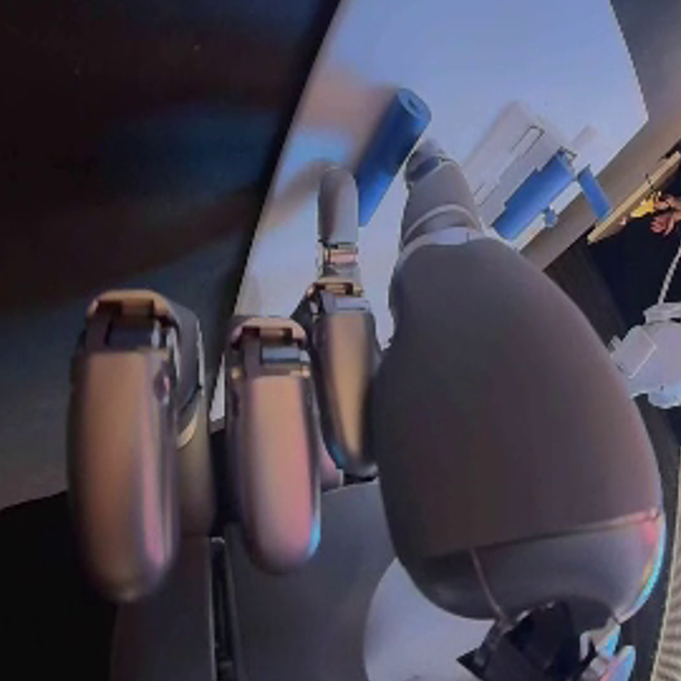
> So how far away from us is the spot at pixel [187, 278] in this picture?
0.15 meters.
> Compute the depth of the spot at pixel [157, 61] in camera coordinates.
0.07 meters.
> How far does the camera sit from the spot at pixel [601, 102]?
0.17 meters.
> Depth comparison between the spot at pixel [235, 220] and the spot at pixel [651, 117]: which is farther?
The spot at pixel [651, 117].
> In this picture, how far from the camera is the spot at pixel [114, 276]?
0.12 meters.
